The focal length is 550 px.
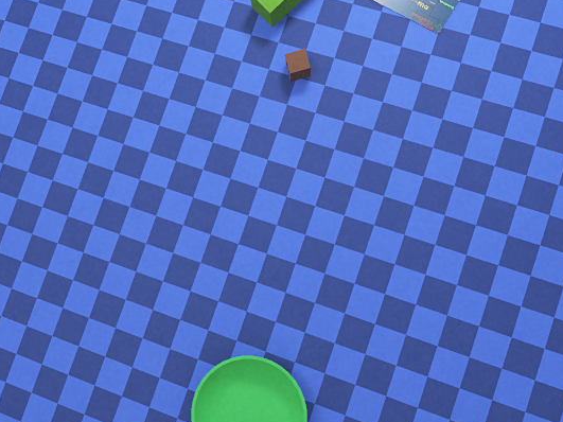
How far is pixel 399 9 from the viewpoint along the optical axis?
1.895 feet

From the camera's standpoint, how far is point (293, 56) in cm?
55.7

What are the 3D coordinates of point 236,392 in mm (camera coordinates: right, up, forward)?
(-43, -176, 528)

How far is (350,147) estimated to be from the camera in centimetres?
56.0

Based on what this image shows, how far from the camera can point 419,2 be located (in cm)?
57.7

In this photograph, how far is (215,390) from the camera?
0.526 metres

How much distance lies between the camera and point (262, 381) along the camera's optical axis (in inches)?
20.77

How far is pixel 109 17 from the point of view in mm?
601

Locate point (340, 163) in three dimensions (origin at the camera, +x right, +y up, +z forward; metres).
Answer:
(0.059, 0.047, 0.559)

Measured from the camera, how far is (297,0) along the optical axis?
1.903 feet

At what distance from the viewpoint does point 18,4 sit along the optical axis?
24.05 inches
